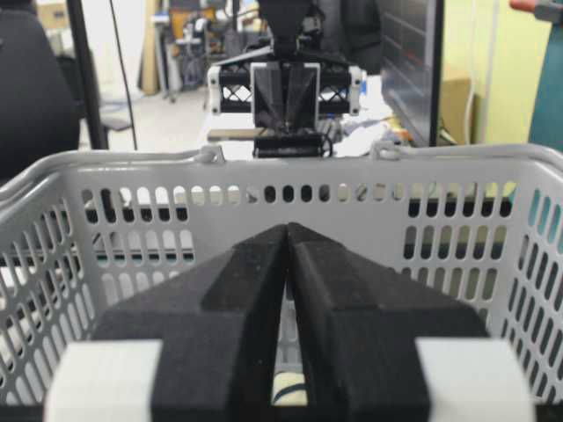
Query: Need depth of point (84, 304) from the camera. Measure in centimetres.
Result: around 48.7 centimetres
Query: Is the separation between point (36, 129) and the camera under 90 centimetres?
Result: no
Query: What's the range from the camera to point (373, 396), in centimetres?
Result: around 7.7 centimetres
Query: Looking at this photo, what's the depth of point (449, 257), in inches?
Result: around 20.0 inches
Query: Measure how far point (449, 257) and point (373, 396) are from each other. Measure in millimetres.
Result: around 453 millimetres
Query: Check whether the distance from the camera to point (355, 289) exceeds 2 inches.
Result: yes
